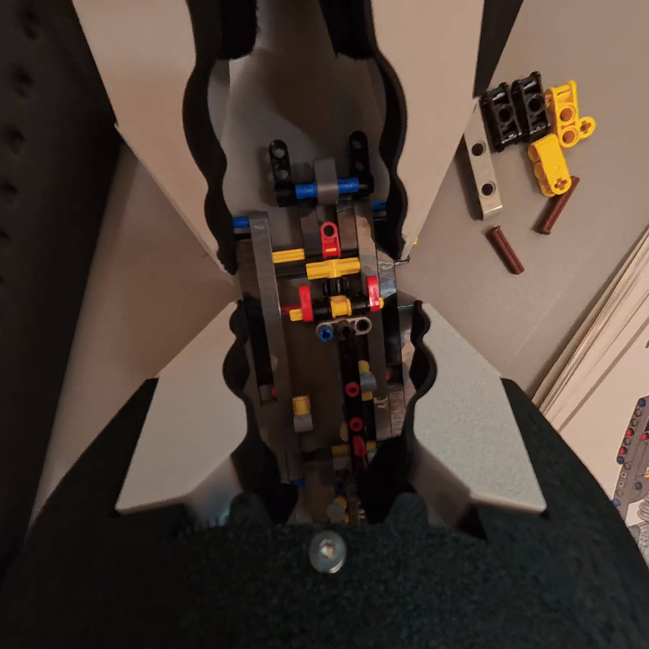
What's the distance from my viewpoint to the light grey beam at (483, 171)? Give it in centimeters. Reply in plain English. The light grey beam at (483, 171) is at a depth of 13.0 centimeters.
Checking: how far is the point at (293, 406) from my camera right now? Give it in centimeters. Reply in plain English. Along the camera's viewing axis, the point at (293, 406) is 14.4 centimeters out.
Could you figure out which of the point at (191, 367) and the point at (172, 473) is farther away? Reply in plain English. Ranking the point at (191, 367) and the point at (172, 473) by depth, the farther comes out as the point at (191, 367).
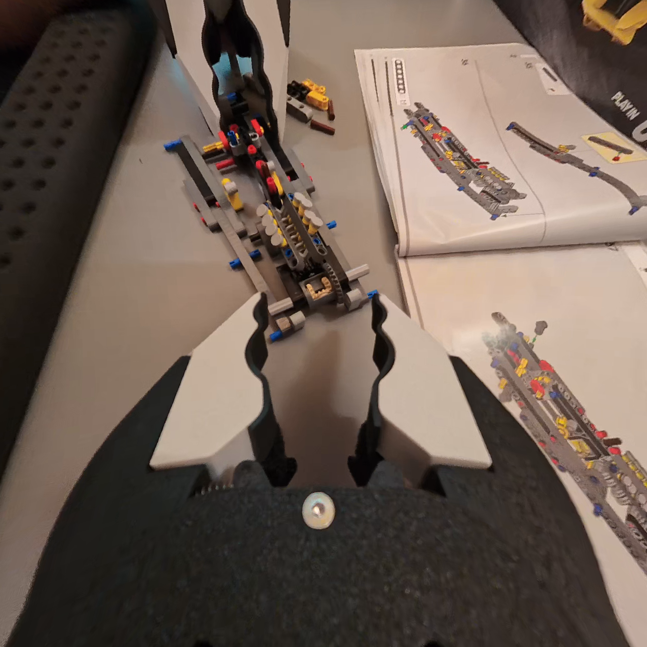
What's the distance from my viewpoint to the dark box at (577, 52)? Give it in centimeters. Reply in plain English. The dark box at (577, 52) is at a depth of 25.9 centimeters.
Checking: how far is the point at (153, 62) from my camera right now? Give it in centimeters. Reply in plain English. Along the camera's viewing axis, the point at (153, 62) is 28.4 centimeters out.
Could you figure out which of the point at (341, 453) and the point at (558, 65) is farther away? Reply in plain English. Ranking the point at (341, 453) and the point at (558, 65) by depth, the farther comes out as the point at (558, 65).
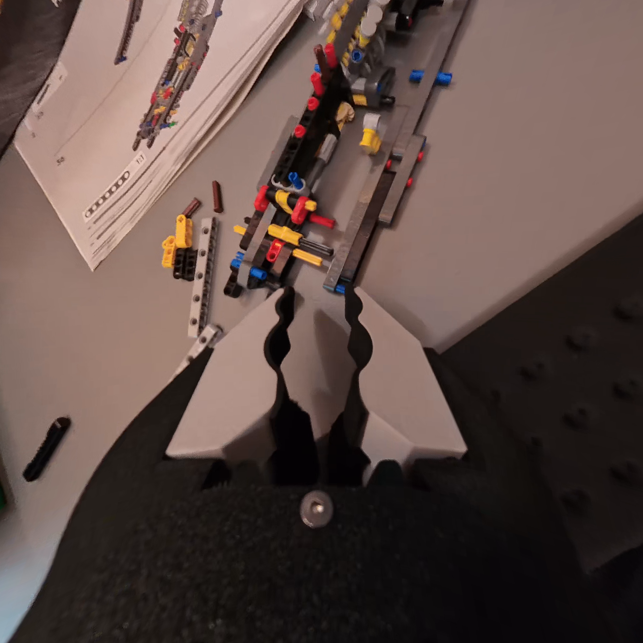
What's the distance from my viewpoint to the long grey beam assembly at (368, 215)? Give it in centimeters. Reply in plain English. The long grey beam assembly at (368, 215) is at a depth of 16.1 centimeters.
Checking: how far is the light grey beam at (203, 275) from my camera right now? Give it in centimeters. Reply in plain English. Along the camera's viewing axis, the light grey beam at (203, 275) is 18.6 centimeters out.
Could you figure out which of the point at (42, 65) and the point at (197, 348) is farther away? Reply in plain English. Ranking the point at (42, 65) and the point at (197, 348) by depth, the farther comes out as the point at (42, 65).
